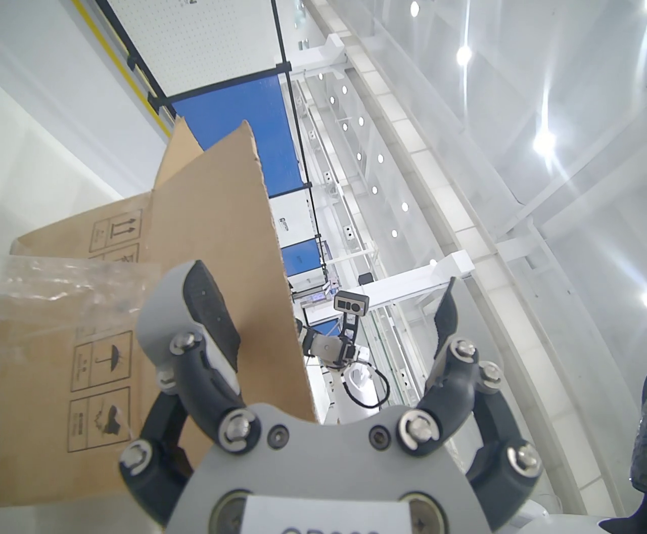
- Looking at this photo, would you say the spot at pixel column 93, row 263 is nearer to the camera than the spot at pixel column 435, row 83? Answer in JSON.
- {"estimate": true}
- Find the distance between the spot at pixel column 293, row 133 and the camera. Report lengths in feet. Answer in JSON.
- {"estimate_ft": 8.0}
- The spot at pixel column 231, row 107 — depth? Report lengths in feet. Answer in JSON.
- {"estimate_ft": 6.7}
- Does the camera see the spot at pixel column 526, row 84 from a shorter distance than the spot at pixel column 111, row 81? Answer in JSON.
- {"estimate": false}
